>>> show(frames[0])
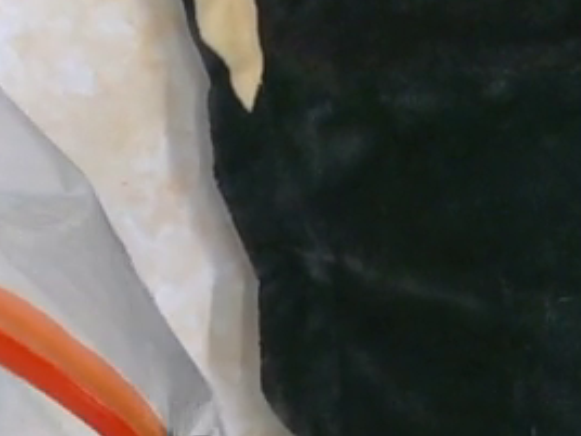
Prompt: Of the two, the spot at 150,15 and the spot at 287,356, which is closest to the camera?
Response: The spot at 287,356 is closer to the camera.

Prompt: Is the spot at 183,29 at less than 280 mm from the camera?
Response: No

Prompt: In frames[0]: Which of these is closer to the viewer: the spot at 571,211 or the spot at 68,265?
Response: The spot at 571,211 is the nearer one.

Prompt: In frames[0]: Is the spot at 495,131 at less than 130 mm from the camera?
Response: No

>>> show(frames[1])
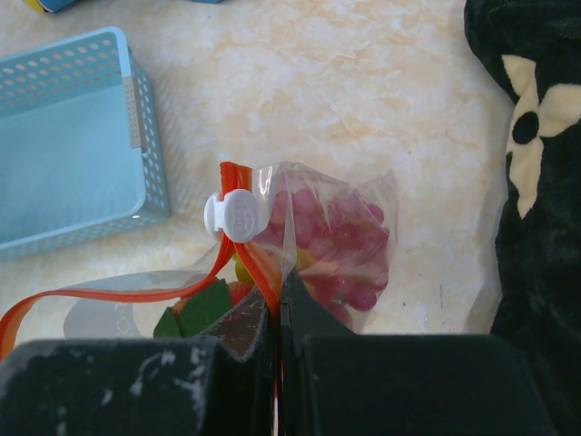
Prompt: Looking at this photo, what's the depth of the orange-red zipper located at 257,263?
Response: The orange-red zipper located at 257,263 sits about 113 mm away.

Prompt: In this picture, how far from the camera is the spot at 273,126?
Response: I'd estimate 420 mm.

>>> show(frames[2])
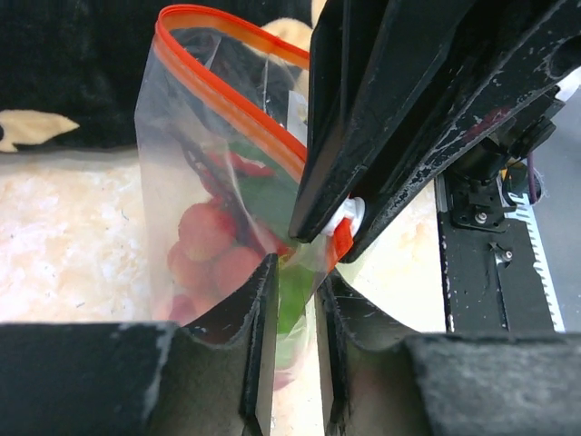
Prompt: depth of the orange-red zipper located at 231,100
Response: Roughly 132 mm from the viewpoint.

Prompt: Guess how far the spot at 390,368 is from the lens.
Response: Approximately 35 mm.

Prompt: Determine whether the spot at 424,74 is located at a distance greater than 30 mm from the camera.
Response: Yes

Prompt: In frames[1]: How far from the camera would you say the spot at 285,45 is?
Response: I'd estimate 436 mm.

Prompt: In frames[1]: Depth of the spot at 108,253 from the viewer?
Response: I'd say 419 mm.

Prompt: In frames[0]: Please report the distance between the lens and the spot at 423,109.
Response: Roughly 324 mm from the viewpoint.

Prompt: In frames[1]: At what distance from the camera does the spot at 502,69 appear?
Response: It's about 349 mm away.

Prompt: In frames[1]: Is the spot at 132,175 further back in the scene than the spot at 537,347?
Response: Yes

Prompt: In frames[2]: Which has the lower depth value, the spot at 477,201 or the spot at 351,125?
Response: The spot at 351,125.

